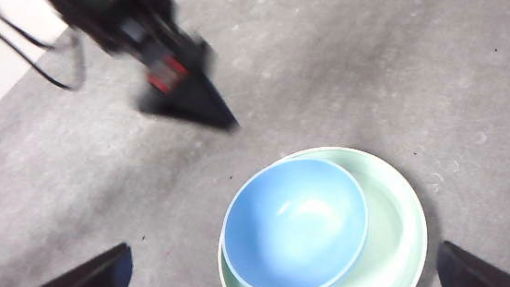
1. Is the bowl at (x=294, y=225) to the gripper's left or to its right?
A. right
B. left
A
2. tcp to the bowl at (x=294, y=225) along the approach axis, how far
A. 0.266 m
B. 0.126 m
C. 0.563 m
A
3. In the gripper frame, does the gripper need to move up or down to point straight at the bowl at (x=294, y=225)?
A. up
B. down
B
